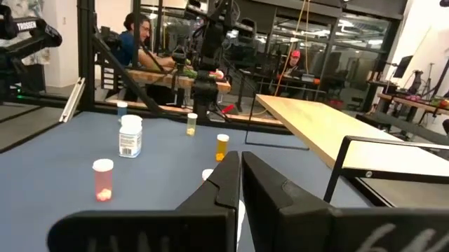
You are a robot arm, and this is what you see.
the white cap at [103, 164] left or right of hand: left
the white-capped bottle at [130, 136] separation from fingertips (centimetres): 42.2
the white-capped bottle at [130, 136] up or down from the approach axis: down
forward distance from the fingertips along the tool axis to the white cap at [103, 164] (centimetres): 19.9
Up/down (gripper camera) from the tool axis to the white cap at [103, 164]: down
